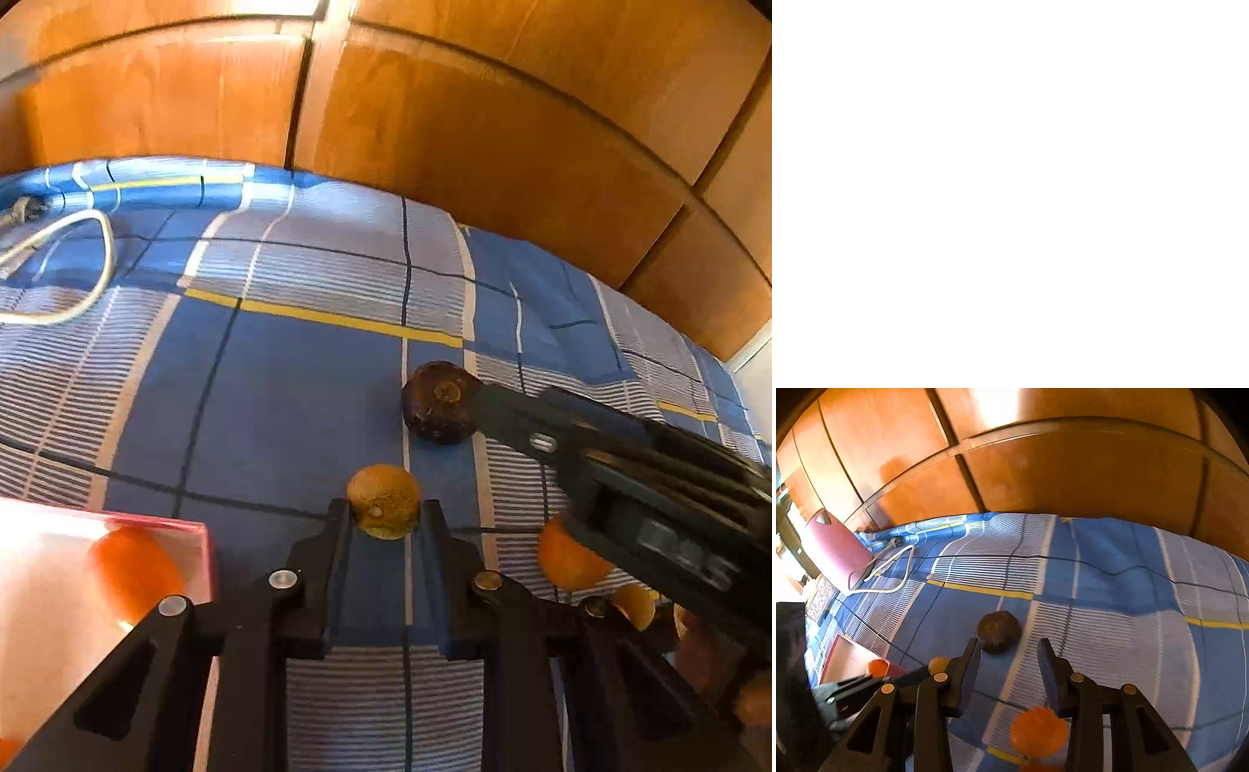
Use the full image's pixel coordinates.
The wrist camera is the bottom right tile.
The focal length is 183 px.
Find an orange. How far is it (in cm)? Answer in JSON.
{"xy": [1038, 732], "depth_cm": 9.2}
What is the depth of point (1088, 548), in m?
0.197
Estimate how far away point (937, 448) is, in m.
0.217
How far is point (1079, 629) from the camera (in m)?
0.157
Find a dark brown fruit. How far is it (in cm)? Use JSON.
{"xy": [998, 631], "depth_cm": 15.9}
